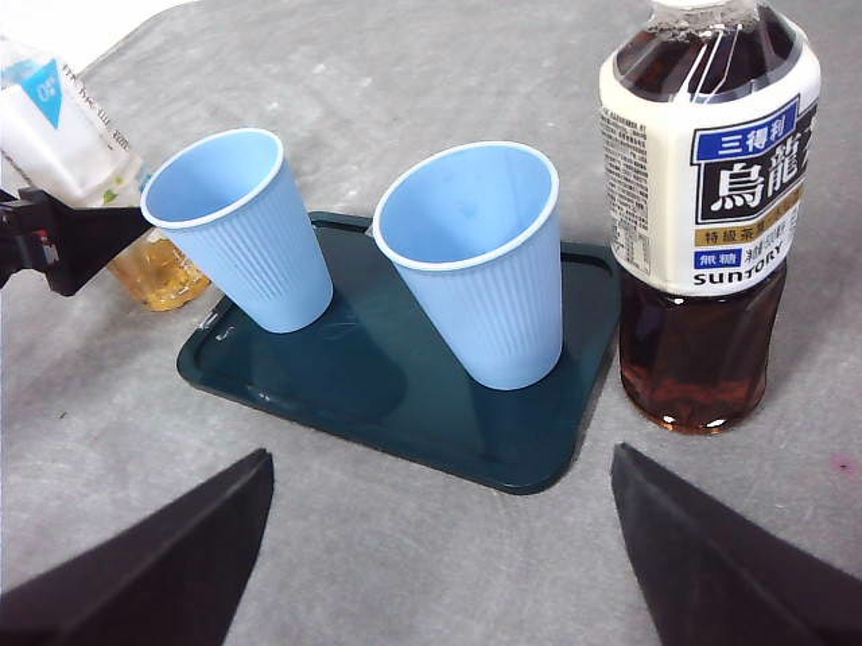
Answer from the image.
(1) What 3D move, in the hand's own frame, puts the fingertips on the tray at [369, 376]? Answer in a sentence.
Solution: Using the gripper's own axes, the move from the fingertips to the tray at [369, 376] is 4.2 cm to the left, 8.4 cm down and 21.1 cm forward.
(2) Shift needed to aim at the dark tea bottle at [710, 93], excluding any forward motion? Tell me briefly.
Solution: Approximately 7.2 cm to the right and 7.0 cm up.
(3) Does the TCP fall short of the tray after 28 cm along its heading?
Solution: nope
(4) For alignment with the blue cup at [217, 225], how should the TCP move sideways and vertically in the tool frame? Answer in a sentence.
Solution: Slide 11.5 cm to the left and 0.5 cm up.
